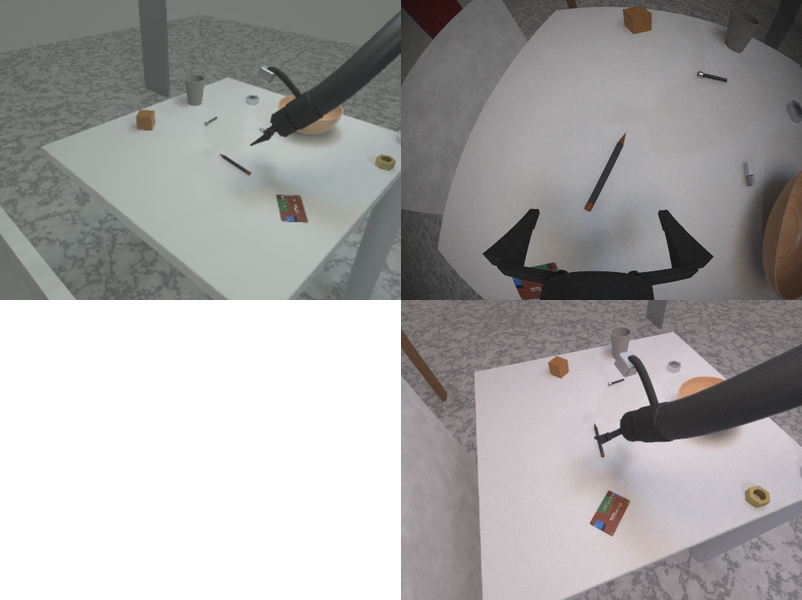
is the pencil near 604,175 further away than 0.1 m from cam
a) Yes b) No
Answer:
a) Yes
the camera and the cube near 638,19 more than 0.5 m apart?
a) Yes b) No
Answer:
b) No
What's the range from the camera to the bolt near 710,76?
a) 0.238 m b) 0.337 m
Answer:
a) 0.238 m
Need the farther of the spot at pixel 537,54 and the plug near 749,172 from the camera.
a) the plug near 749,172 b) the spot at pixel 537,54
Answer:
b) the spot at pixel 537,54
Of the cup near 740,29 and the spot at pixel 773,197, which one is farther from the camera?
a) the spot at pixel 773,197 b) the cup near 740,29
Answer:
b) the cup near 740,29
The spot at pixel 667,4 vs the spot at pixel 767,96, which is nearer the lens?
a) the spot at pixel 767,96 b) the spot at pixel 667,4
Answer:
a) the spot at pixel 767,96
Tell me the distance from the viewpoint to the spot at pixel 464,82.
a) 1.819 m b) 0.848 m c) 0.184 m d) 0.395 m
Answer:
d) 0.395 m
